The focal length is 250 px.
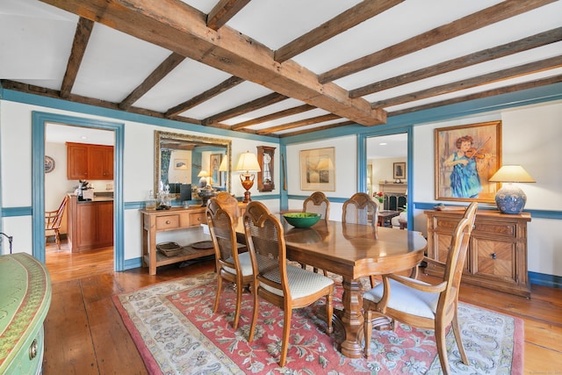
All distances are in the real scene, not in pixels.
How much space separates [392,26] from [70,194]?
5.78 m

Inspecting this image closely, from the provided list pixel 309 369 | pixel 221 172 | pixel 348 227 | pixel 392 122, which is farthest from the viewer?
pixel 221 172

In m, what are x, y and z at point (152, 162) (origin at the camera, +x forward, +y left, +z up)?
(3.80, 1.93, 0.37)

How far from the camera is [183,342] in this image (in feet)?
6.32

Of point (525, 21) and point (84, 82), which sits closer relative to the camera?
point (525, 21)

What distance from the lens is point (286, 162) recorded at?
18.7ft

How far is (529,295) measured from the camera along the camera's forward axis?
2.60 m

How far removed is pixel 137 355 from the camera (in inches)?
71.2

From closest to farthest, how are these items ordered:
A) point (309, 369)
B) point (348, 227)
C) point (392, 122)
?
1. point (309, 369)
2. point (348, 227)
3. point (392, 122)

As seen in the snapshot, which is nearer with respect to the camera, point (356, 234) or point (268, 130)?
point (356, 234)

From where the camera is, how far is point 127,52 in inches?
82.5

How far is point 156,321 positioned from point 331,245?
5.48ft

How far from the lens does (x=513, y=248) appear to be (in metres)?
2.72

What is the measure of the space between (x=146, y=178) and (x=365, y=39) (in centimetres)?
337

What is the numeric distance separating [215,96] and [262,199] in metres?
2.70

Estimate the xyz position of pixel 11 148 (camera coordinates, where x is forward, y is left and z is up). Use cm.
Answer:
(279, 297, 43)

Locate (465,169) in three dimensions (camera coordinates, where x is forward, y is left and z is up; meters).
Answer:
(3.33, -2.43, 0.24)

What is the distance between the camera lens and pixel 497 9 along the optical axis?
1.51 m

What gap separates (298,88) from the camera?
2.34 metres

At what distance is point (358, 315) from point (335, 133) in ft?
11.1

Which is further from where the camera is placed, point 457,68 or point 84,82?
point 84,82

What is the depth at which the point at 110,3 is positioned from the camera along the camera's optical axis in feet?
4.10

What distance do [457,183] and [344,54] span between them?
2.48 metres
